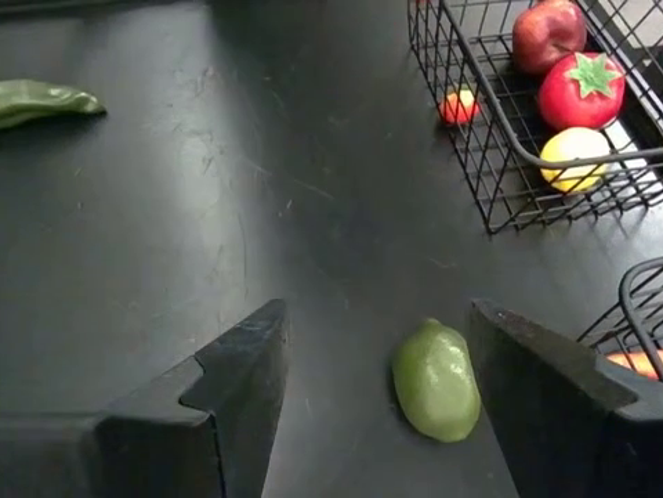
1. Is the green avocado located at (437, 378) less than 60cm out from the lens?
Yes
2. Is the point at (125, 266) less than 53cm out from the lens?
Yes
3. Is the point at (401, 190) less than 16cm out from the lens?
No
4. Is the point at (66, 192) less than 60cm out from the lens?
Yes
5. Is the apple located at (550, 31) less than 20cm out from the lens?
No
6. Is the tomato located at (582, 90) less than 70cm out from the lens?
Yes
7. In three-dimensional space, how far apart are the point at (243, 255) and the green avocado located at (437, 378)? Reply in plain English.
Looks like 17.4cm.
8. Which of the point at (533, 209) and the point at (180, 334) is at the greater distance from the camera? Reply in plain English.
Looks like the point at (533, 209).
